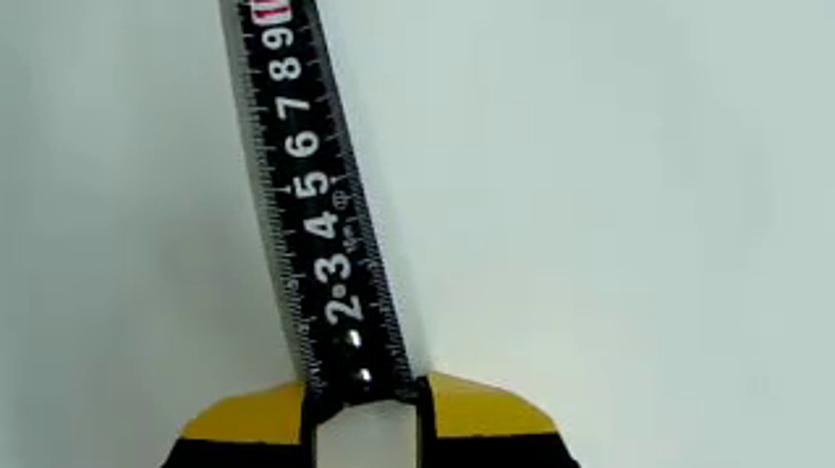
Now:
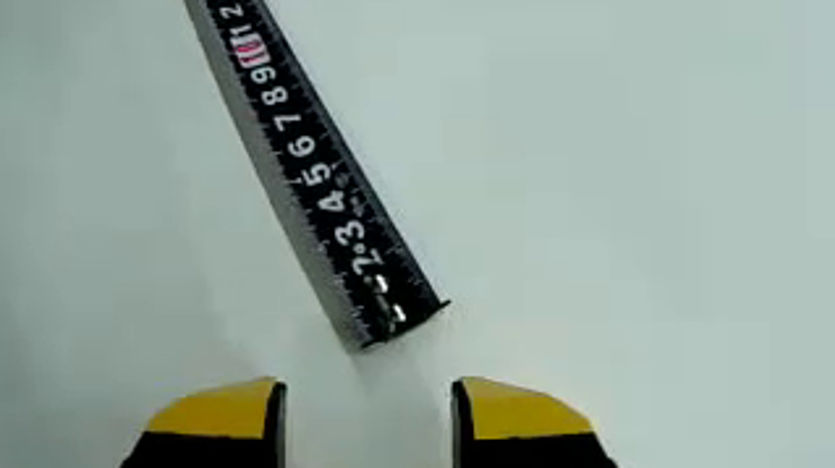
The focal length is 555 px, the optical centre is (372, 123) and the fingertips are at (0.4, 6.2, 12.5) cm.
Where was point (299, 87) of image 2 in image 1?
[316, 65]
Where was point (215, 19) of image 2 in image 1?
out of view
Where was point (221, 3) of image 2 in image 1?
out of view
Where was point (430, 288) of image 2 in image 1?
[394, 317]
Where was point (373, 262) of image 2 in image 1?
[339, 271]
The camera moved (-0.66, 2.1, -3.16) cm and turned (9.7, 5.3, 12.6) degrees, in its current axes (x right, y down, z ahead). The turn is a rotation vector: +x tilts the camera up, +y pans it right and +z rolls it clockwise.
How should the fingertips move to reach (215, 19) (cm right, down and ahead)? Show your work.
Same point in image 1: out of view, so can't triangulate
Depth by eye ≈ 19.1 cm
Right of the camera ≈ -5.6 cm
Down from the camera ≈ -3.7 cm
Offset = (right, down, depth) - fingertips = (-5.6, -3.7, 19.1) - (0.4, 6.2, 12.5) = (-6.0, -9.9, 6.6) cm
Between the fingers? no
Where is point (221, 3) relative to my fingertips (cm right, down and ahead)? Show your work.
Same point in image 1: out of view, so can't triangulate
Depth by eye ≈ 19.4 cm
Right of the camera ≈ -5.5 cm
Down from the camera ≈ -4.4 cm
Offset = (right, down, depth) - fingertips = (-5.5, -4.4, 19.4) - (0.4, 6.2, 12.5) = (-5.9, -10.6, 6.9) cm
Between the fingers? no
